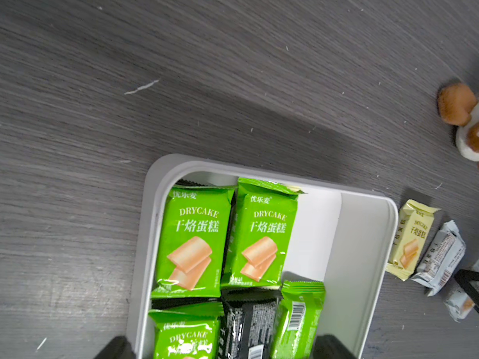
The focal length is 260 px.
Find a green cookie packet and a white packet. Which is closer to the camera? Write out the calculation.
Green cookie packet: at (301, 304), depth ≈ 23.6 cm
White packet: at (447, 248), depth ≈ 31.8 cm
Compare the depths: 23.6 < 31.8
Answer: green cookie packet
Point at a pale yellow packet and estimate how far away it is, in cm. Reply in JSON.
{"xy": [416, 214], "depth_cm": 28.2}
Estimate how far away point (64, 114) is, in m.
0.155
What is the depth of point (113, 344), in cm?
8.9
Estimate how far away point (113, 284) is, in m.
0.187
